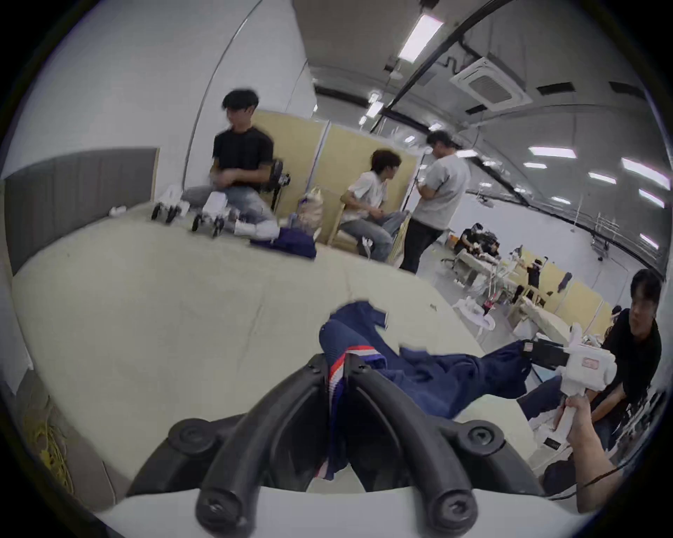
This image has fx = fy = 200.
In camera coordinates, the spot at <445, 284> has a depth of 10 ft.
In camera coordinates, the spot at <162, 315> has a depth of 1 ft.
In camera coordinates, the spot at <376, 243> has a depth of 5 ft.
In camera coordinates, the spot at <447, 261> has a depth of 15 ft.
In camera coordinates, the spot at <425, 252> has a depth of 16 ft.
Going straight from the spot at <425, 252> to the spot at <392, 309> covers 15 ft.
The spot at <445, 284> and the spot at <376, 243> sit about 7 ft from each other.
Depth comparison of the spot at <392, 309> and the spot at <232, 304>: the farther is the spot at <392, 309>.
